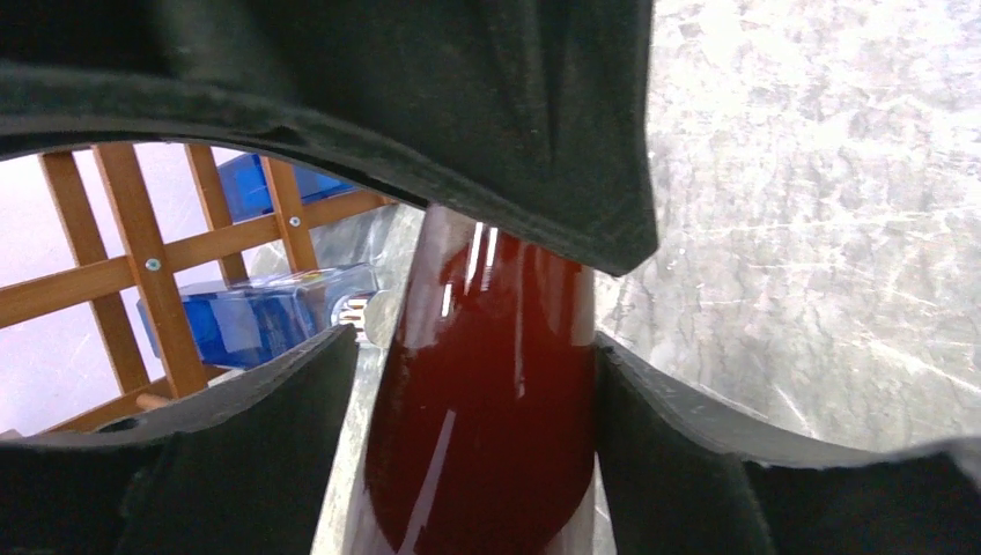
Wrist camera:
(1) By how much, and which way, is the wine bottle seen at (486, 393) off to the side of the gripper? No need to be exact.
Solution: right: 6 mm
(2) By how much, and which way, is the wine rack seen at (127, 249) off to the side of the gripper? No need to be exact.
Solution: left: 216 mm
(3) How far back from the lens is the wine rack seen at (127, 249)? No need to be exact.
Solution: about 302 mm
